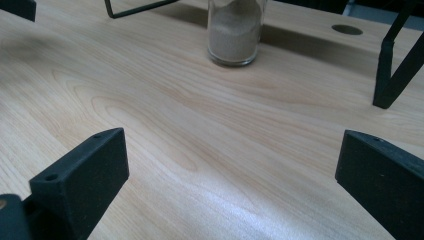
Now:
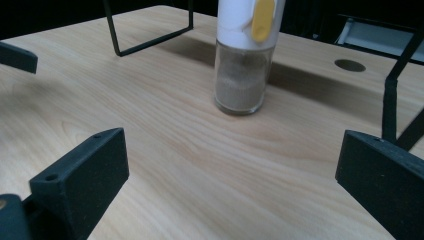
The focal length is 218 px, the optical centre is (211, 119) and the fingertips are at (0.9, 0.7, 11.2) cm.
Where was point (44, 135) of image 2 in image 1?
[34, 81]
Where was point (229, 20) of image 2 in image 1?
out of view
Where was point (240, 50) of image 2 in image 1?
out of view
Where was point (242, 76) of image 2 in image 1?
[236, 23]
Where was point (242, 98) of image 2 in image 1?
[235, 46]
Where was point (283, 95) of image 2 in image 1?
[277, 52]
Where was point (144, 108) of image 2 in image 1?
[136, 60]
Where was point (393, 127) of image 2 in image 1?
[387, 79]
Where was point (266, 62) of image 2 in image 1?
[259, 7]
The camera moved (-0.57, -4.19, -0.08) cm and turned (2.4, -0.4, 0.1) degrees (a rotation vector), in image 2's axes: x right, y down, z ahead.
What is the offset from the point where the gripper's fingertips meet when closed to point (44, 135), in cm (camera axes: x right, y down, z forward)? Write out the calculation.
Same point in image 1: (34, 81)
Lens distortion: small
Corrected for the turn = (34, 81) rotated by (-2.4, 0.4, -0.1) degrees = (38, 91)
Shift in y = 91 - 135 = -44 px
Pixels from centre = 91 - 119 = -28 px
Depth = (focal length * move down - pixels from centre * move ahead) / shift = (218 * (-4.19) - (-28) * (-0.08)) / (-44) = (-913.42 - 2.24) / (-44) = -915.66 / (-44) = 20.8 cm
Right of the camera ~ -16.1 cm
Down from the camera ~ 1.5 cm
From the fingertips = (right, down, depth) - fingertips = (-16.1, 1.5, 20.8) - (0.9, 0.7, 11.2) = (-17.0, 0.8, 9.6) cm
Between the fingers? no
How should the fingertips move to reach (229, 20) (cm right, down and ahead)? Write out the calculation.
Same point in image 1: out of view, so can't triangulate
Depth by eye ~ 17.4 cm
Right of the camera = (x - centre x) * depth / focal length = (229 - 211) * 17.4 / 218 = 1.4 cm
Down from the camera = (y - centre y) * depth / focal length = (20 - 119) * 17.4 / 218 = -7.9 cm
From the fingertips = (right, down, depth) - fingertips = (1.4, -7.9, 17.4) - (0.9, 0.7, 11.2) = (0.5, -8.6, 6.2) cm
Between the fingers? no
